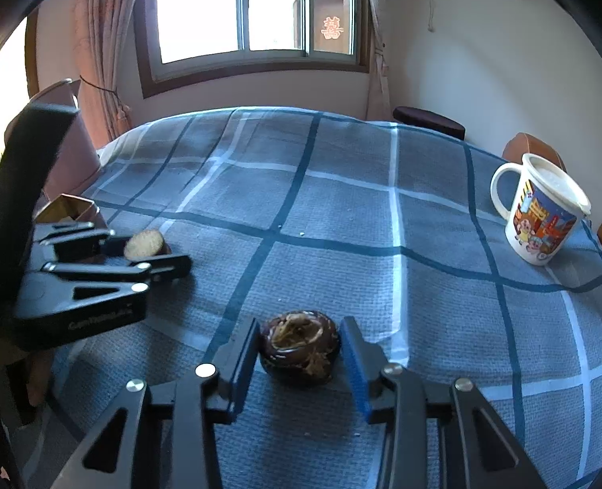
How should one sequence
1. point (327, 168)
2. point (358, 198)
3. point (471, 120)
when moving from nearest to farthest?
1. point (358, 198)
2. point (327, 168)
3. point (471, 120)

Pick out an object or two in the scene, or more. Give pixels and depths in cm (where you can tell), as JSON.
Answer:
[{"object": "white cartoon-printed mug", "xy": [544, 215]}, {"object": "dark fruit", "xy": [299, 347], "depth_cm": 10.3}]

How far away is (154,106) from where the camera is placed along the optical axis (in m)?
0.87

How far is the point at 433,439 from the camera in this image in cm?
8.1

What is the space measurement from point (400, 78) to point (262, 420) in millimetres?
2670

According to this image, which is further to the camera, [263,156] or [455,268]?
[263,156]

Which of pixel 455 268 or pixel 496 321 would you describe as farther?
pixel 455 268

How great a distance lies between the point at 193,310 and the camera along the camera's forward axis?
146 millimetres

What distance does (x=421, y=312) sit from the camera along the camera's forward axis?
0.462 feet

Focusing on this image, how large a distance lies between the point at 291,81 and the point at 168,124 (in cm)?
134.4

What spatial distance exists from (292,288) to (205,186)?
0.17 m

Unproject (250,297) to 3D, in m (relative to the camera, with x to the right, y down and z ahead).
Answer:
(-0.033, 0.035, 0.156)

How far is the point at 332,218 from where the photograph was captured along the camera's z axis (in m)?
0.21

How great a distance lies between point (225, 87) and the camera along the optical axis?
1.09 metres

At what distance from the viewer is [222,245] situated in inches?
7.54

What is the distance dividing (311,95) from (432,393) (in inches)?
73.05

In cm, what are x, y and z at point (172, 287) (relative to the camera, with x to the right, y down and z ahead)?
(-9.4, 3.0, 15.9)

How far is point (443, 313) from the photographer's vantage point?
0.14 meters
